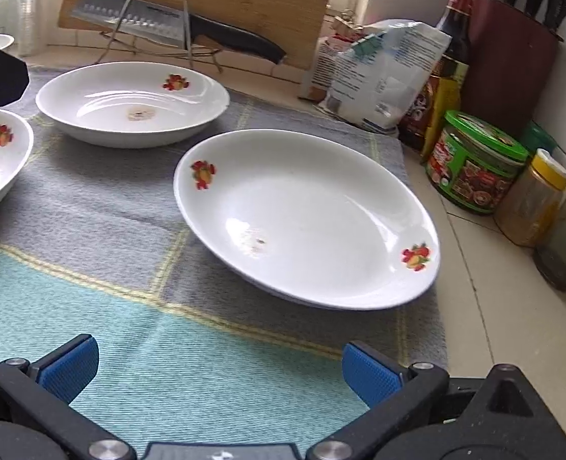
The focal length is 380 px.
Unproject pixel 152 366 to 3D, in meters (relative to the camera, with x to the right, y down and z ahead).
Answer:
(-0.061, 0.065, 0.164)

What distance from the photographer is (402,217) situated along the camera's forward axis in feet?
0.918

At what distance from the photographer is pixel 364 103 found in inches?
17.24

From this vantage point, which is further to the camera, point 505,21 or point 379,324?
point 505,21

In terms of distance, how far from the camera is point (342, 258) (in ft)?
0.807

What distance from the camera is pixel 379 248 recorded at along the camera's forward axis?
263 millimetres

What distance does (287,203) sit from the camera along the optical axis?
27.9 centimetres

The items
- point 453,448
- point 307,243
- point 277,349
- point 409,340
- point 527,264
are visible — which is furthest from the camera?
point 527,264

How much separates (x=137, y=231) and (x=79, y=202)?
5.2 cm

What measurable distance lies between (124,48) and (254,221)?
0.452m

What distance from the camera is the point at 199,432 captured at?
146 mm

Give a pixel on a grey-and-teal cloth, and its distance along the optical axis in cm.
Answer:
(143, 290), 19.6 cm

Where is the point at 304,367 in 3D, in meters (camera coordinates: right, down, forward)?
(0.012, 0.070, 0.187)

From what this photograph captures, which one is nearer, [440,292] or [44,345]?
[44,345]

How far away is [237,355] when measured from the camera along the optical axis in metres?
0.182

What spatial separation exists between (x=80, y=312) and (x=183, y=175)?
10.7cm

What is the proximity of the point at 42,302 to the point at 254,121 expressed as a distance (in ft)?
0.954

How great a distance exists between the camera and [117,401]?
14.5 cm
